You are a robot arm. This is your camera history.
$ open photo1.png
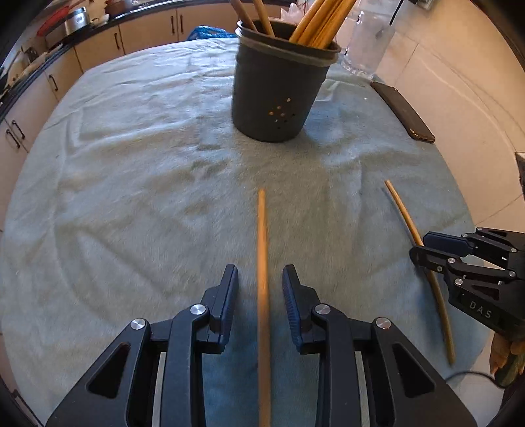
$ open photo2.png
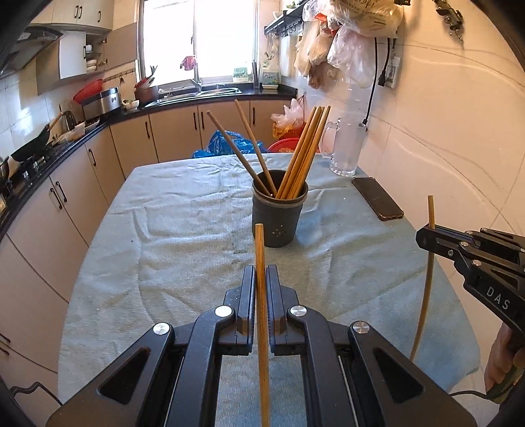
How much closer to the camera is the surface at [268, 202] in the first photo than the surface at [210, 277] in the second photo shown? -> 0.129 m
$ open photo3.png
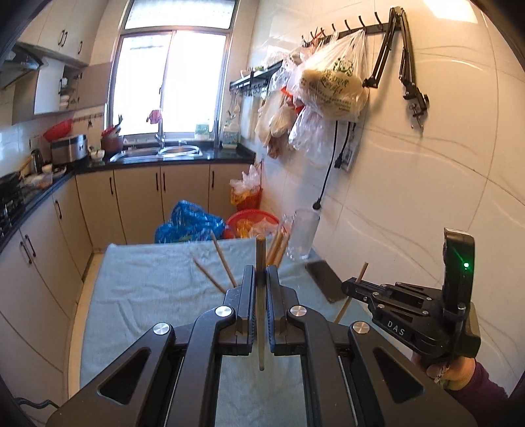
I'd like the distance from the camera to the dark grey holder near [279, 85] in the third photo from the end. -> ~0.123 m
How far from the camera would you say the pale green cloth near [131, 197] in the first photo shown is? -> ~0.139 m
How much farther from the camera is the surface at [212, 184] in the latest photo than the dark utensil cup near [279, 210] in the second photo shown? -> 1.206 m
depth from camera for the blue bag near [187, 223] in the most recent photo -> ~0.944 m
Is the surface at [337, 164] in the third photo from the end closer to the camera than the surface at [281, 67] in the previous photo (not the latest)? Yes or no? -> yes
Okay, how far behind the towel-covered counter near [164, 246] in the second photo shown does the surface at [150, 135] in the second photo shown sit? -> ~0.919 m
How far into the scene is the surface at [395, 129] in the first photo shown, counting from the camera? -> ~0.239 m
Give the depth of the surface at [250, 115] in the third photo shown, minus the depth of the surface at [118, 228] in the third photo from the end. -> 1.316 m
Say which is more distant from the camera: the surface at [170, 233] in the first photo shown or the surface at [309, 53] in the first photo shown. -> the surface at [170, 233] in the first photo shown
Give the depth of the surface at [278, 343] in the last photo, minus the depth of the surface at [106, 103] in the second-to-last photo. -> -0.904 m
